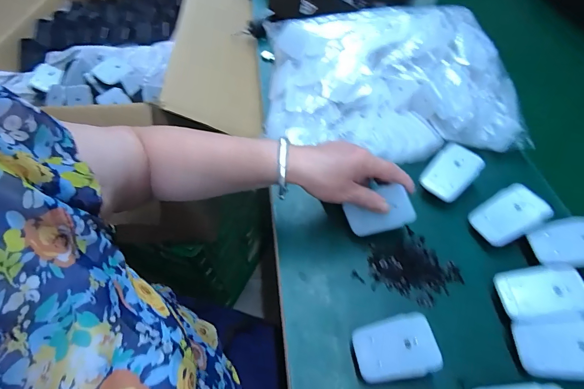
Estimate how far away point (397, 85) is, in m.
0.436
